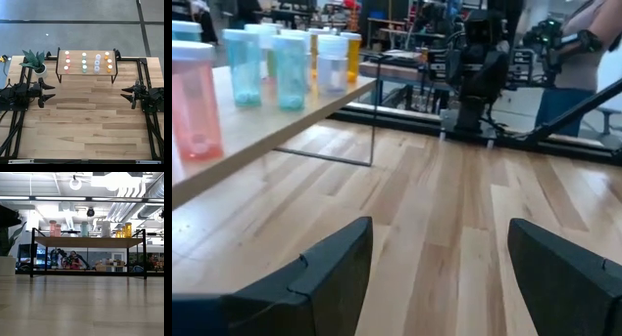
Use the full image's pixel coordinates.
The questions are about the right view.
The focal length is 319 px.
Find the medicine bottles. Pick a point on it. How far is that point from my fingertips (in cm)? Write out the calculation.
Where the fingertips would meet: at (447, 234), depth ≈ 11.0 cm
Medicine bottles: at (189, 98), depth ≈ 17.2 cm
Forward = object depth - fingertip depth = 17.2 - 11.0 = 6.2 cm
Right of the fingertips ≈ -13.5 cm
Down from the fingertips ≈ -6.3 cm
Total distance = sqrt(forward^2 + right^2 + down^2) = sqrt(6.2^2 + (-13.5)^2 + (-6.3)^2) = 16.1 cm
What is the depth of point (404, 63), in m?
1.801
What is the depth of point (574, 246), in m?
0.082
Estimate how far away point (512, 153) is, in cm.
68.4
